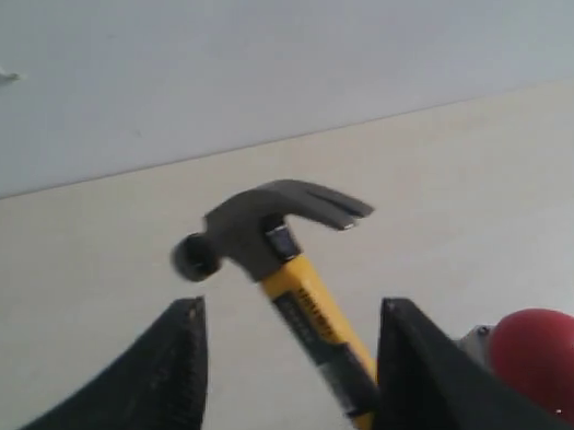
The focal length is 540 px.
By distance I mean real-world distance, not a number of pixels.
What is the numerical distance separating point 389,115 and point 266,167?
170 millimetres

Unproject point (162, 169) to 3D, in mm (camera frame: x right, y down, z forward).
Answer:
(-114, -42, 491)

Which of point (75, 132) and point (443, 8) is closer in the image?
point (75, 132)

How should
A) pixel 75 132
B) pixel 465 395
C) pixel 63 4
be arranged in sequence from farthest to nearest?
pixel 75 132 → pixel 63 4 → pixel 465 395

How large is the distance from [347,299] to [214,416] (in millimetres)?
140

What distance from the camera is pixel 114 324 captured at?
39.8 centimetres

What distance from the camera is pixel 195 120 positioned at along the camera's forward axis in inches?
18.38

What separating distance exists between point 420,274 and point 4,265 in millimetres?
336

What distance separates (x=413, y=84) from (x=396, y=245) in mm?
185

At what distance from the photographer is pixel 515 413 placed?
0.076 meters

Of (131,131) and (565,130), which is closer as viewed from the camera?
(131,131)

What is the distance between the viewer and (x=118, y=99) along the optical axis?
0.411 metres

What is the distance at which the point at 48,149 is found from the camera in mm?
423

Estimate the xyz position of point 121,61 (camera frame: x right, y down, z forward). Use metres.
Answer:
(-0.118, -0.110, 0.384)

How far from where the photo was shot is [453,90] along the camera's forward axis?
61.0 cm

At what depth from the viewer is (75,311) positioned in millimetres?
398

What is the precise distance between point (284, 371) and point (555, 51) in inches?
19.78

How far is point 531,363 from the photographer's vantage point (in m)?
0.346

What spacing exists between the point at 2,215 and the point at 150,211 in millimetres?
113

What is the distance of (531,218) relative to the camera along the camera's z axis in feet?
1.777

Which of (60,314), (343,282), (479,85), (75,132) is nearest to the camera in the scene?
(60,314)

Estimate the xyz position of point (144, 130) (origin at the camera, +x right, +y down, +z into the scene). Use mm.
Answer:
(-119, -71, 451)
